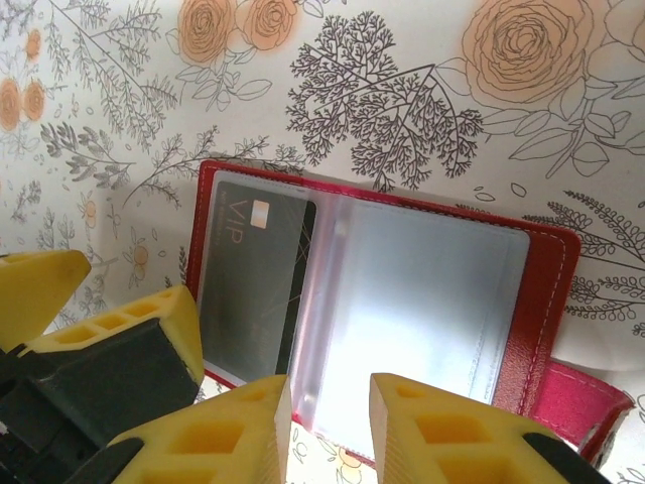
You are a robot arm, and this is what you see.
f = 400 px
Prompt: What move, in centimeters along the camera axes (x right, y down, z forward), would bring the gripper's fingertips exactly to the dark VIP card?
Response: (-2.9, -4.1, 7.4)

